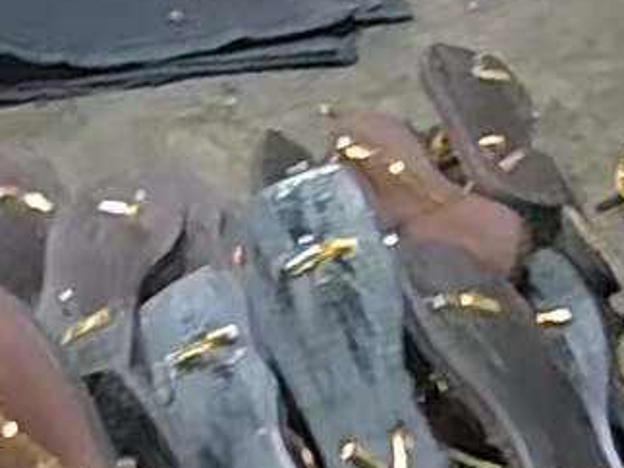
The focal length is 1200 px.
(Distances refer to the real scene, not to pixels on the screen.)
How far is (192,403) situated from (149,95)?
440 mm

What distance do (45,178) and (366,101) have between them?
31.9 centimetres

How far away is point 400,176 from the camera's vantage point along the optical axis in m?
0.847

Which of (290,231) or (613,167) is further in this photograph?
(613,167)

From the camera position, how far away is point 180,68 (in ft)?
3.548

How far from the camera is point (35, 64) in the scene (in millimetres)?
1073

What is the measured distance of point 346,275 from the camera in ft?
2.273

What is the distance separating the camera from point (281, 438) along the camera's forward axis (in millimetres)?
671

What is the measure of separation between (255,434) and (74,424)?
11.5 centimetres

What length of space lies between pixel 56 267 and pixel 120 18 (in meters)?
0.401

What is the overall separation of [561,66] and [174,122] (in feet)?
1.172

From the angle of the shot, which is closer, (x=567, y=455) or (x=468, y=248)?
(x=567, y=455)

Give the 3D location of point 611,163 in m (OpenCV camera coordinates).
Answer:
(0.238, -0.057, 0.983)

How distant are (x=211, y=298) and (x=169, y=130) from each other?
0.343 metres

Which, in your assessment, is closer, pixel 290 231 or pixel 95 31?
pixel 290 231

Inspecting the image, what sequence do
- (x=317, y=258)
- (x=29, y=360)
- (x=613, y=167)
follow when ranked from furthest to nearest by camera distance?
1. (x=613, y=167)
2. (x=317, y=258)
3. (x=29, y=360)

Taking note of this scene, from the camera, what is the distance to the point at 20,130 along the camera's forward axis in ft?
3.425

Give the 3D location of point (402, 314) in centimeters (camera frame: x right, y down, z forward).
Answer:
(5.1, 4.6, 69.1)

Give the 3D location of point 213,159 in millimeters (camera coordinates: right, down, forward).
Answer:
(-85, -64, 1025)

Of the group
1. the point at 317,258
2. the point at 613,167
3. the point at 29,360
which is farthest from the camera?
the point at 613,167

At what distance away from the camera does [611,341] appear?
0.760 m

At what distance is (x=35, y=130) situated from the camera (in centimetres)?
104.3

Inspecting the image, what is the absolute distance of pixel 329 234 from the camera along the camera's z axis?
0.704m
